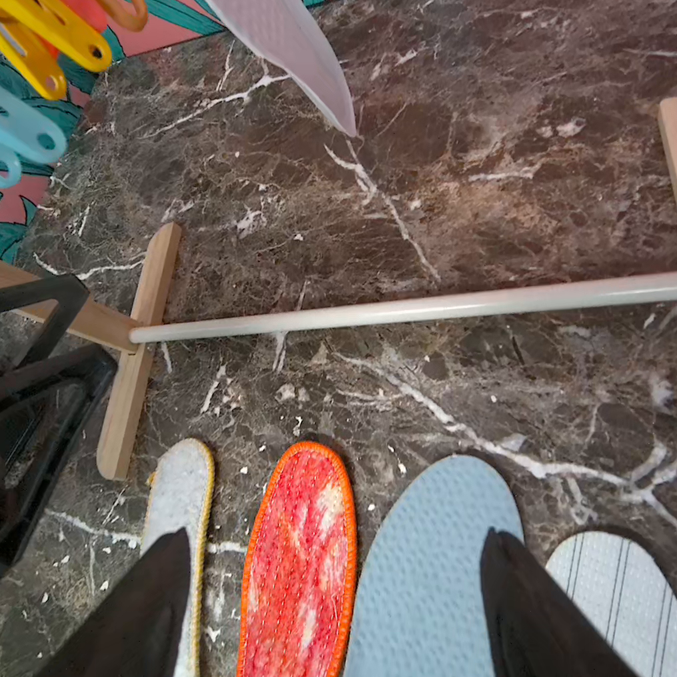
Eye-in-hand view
Euclidean distance, fingertips → the red-orange insole?
A) 17.6 inches
B) 8.0 inches
B)
